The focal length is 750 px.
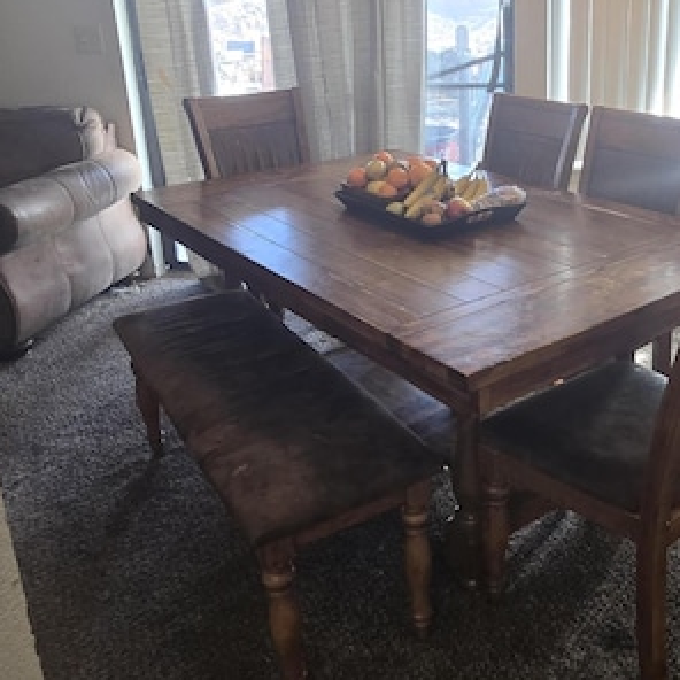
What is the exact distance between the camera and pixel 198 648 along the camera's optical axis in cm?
177

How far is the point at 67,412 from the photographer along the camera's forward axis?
2789mm

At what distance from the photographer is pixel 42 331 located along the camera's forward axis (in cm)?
335

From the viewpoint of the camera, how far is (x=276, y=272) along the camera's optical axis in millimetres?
1722

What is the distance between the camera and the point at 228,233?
202cm

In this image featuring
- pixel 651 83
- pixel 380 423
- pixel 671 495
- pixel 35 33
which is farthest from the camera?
pixel 35 33

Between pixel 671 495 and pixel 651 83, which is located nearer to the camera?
pixel 671 495

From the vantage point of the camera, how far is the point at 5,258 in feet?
9.88

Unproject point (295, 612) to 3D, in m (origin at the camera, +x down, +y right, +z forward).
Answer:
(0.49, -0.06, 1.52)

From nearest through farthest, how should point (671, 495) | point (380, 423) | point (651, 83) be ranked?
1. point (671, 495)
2. point (380, 423)
3. point (651, 83)

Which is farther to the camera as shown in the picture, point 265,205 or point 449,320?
point 265,205

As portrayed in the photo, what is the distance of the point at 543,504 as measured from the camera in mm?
1695

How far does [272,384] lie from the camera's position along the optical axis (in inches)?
71.0

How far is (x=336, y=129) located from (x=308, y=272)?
79.5 inches

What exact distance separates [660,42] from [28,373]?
2.91 m

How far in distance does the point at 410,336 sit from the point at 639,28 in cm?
252

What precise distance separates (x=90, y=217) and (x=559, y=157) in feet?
6.77

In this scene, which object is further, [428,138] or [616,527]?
[428,138]

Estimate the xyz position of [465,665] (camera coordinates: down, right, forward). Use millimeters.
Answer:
(644, 266, 1589)

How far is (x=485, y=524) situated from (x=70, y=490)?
127cm

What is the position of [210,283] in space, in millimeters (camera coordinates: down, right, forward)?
(-284, -566, 3686)

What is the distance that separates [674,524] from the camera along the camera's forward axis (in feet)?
4.30

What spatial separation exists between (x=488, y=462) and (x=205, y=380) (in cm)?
69
